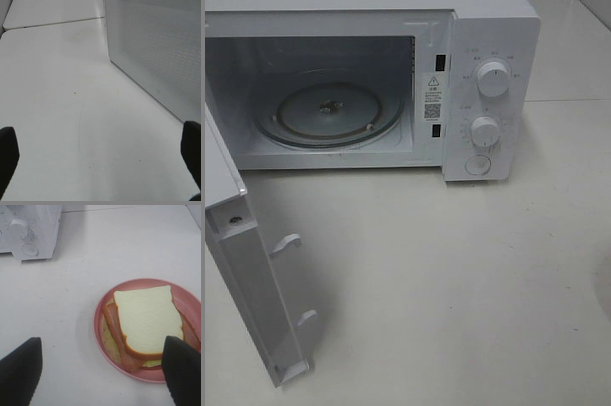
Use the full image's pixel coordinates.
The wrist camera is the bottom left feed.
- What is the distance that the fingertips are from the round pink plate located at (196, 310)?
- roughly 32.4cm
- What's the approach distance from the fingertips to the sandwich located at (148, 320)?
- roughly 21.0cm
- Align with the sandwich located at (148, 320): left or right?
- right
